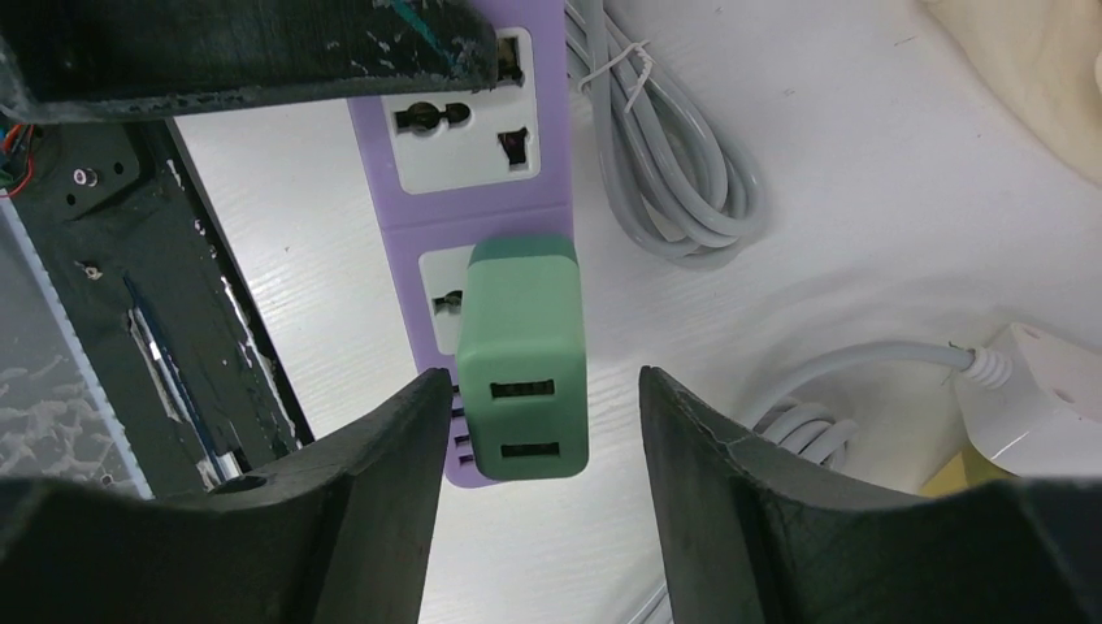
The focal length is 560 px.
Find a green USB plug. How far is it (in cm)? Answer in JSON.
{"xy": [521, 334], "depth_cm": 11.1}
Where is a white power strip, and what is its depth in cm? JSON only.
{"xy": [1031, 419], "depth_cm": 17.7}
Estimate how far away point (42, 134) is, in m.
0.309
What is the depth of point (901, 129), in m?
0.216
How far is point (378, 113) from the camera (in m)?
0.119
